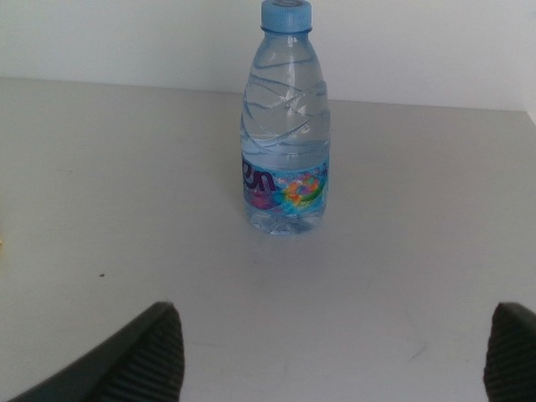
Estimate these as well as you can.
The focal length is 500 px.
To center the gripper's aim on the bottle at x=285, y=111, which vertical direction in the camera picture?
Up
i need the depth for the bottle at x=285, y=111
0.335 m
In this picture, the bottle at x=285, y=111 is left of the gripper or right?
Left
